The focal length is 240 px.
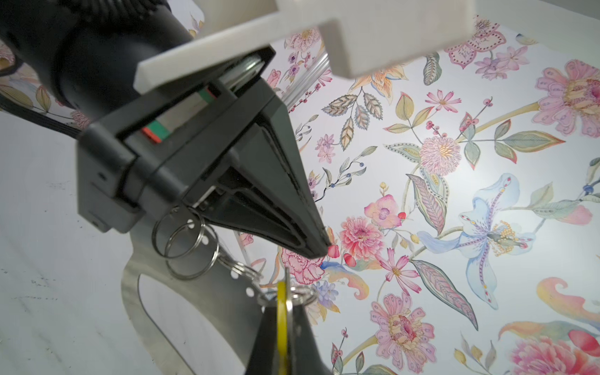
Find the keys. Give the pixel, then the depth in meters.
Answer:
(282, 317), 0.081 meters

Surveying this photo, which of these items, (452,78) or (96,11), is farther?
(452,78)

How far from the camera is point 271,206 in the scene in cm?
11.1

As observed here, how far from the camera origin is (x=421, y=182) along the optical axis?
2.114 ft

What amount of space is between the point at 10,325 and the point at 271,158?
1.453 feet

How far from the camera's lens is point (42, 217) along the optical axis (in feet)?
1.250

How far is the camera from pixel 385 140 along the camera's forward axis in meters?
0.709

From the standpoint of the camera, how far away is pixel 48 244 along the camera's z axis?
365mm

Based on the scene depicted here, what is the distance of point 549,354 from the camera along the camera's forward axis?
0.488m

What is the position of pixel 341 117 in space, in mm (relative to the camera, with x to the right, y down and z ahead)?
(136, -221, 789)

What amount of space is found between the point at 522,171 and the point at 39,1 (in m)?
0.754

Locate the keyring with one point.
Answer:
(215, 257)

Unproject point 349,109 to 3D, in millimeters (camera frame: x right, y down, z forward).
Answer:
(160, -242, 781)

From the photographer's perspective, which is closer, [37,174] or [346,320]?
[37,174]

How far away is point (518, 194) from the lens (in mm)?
554

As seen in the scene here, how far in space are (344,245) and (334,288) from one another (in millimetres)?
115

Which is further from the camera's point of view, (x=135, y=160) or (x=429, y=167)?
(x=429, y=167)

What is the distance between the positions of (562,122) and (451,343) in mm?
503

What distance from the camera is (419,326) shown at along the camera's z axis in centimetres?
58.7
